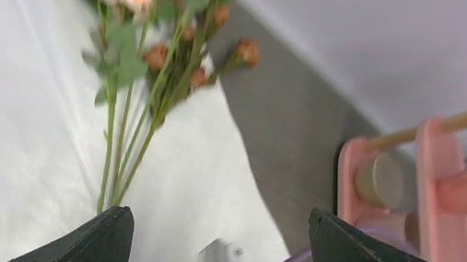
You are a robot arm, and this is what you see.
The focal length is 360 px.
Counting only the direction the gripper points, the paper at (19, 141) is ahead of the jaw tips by 20.6 centimeters.
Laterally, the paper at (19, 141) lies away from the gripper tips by 23.1 centimeters to the left.
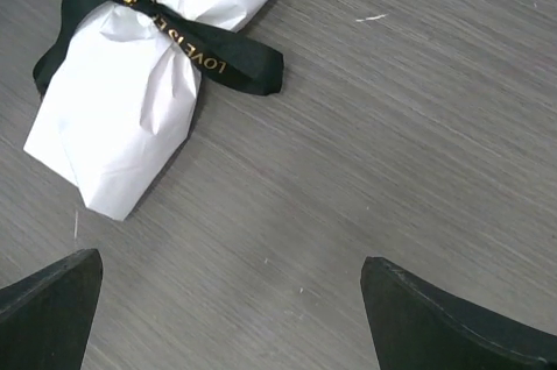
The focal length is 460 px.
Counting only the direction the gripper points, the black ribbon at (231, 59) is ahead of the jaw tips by 21.2 centimeters.
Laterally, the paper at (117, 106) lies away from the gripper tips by 8.1 centimeters to the left.
